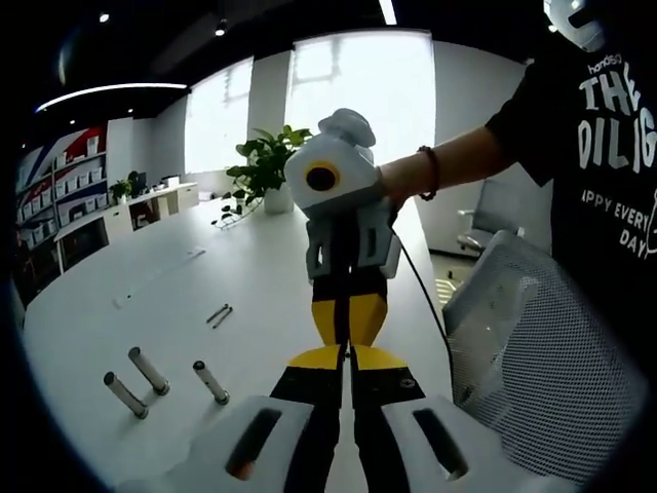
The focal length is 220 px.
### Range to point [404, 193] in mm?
236

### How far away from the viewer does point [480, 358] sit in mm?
208

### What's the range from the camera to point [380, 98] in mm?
2052

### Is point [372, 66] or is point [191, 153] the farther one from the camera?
point [191, 153]

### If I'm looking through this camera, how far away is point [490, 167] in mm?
254

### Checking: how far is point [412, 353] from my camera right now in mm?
249

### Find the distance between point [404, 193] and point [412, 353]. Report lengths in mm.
201

